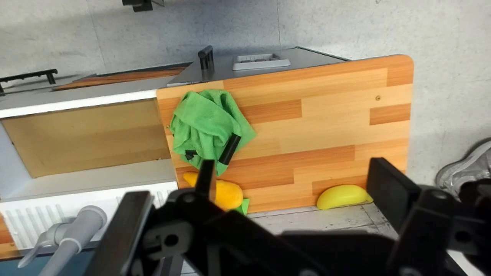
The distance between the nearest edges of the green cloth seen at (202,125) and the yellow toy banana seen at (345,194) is 159mm.
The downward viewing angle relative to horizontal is 69 degrees.
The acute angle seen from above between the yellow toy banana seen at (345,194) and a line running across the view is 10 degrees.
